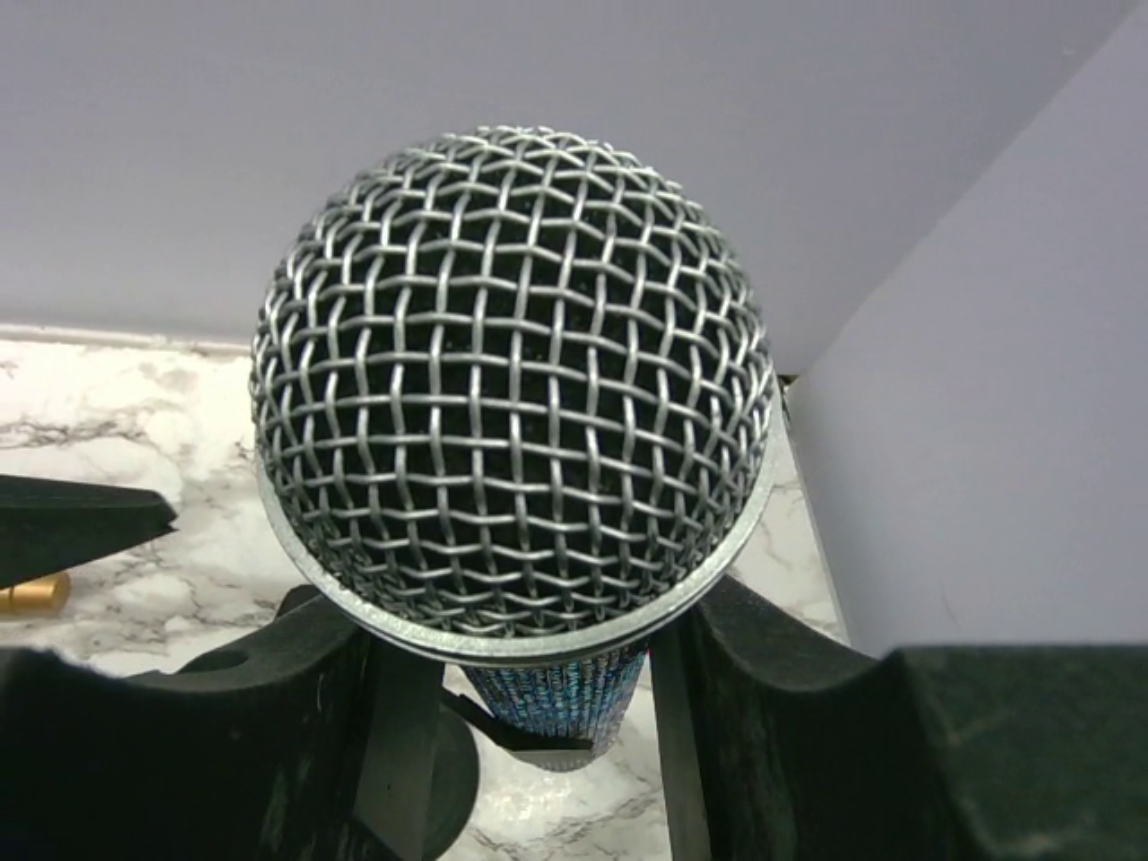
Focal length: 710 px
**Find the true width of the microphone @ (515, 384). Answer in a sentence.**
Side to side, the width of the microphone @ (515, 384) is about 2.4 inches.

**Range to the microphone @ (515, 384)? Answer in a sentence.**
Seen from the camera, the microphone @ (515, 384) lies at a depth of 2.6 inches.

